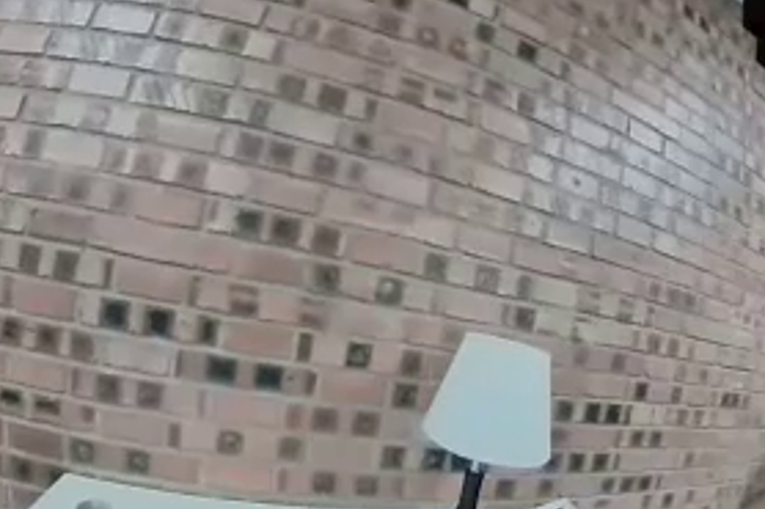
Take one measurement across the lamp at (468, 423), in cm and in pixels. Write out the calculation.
Physical size ≈ 19.6 cm
Opposite edges: (422, 425), (548, 421)
Size in the image = sqrt((548 - 422)^2 + (425 - 421)^2) = 126 px
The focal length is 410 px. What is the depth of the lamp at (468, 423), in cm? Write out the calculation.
Depth = focal length * physical size / size in the image = 410 * 19.6 / 126 = 63.8 cm
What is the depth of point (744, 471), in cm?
114.2
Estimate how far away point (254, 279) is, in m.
0.618
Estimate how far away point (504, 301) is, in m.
0.776
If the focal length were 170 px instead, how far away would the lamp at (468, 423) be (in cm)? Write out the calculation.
Depth = focal length * physical size / size in the image = 170 * 19.6 / 126 = 26.4 cm
